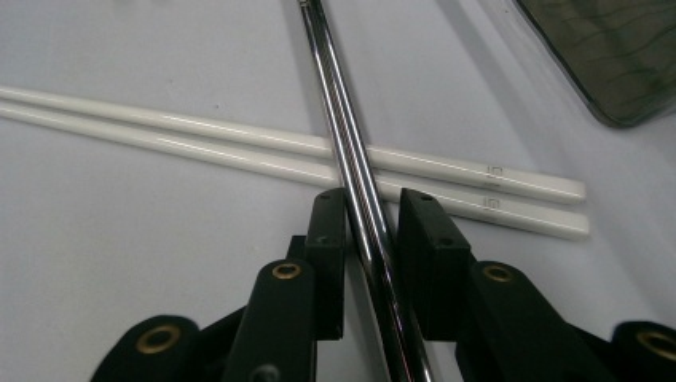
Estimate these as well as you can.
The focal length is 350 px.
Distance of pixel 558,147 from the lens?
A) 3.9cm
B) 5.7cm
C) 8.4cm
D) 12.5cm
-> D
Distance from camera to the metal chopstick at 343,120: does it exceed 20cm?
A) No
B) Yes
-> A
how far away is pixel 329,357 from the camera in this shot
A) 10.1cm
B) 17.9cm
-> A
Pixel 67,116 closer than 30cm to the lens?
A) Yes
B) No
-> A
distance camera pixel 568,304
A) 10.7cm
B) 20.3cm
C) 38.7cm
-> A
How far is pixel 391,74 from where the picture was taken?
A) 13.5cm
B) 6.4cm
-> A
